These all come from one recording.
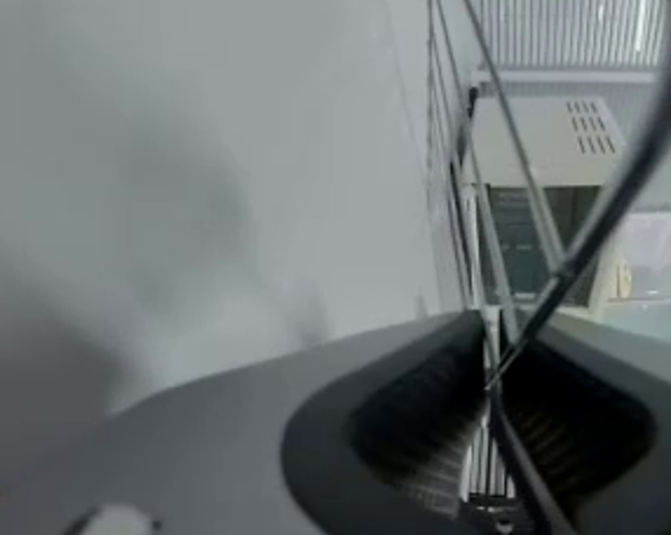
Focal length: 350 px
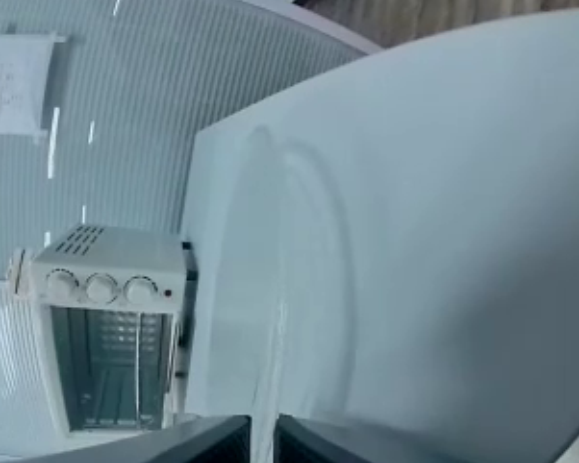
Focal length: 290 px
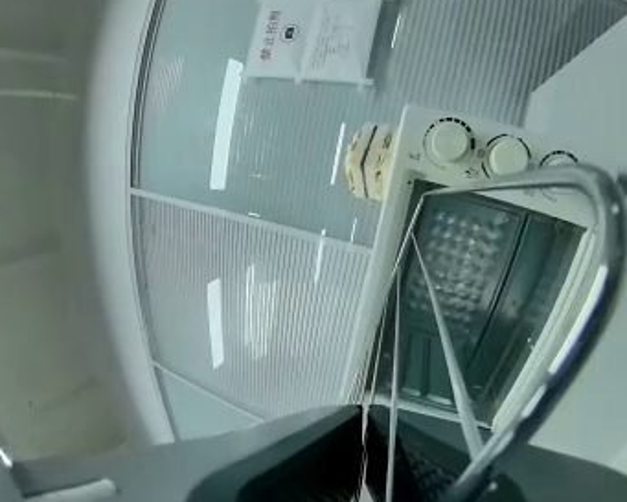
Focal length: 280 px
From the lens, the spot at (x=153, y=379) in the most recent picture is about 1738 millimetres away.
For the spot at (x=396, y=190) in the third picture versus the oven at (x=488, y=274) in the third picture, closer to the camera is the spot at (x=396, y=190) in the third picture.
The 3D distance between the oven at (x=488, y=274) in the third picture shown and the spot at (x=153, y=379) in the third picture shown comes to 2116 millimetres.
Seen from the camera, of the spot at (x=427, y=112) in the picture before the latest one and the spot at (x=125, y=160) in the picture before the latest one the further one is the spot at (x=125, y=160) in the picture before the latest one.
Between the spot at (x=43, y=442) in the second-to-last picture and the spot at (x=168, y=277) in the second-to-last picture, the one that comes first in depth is the spot at (x=168, y=277) in the second-to-last picture.
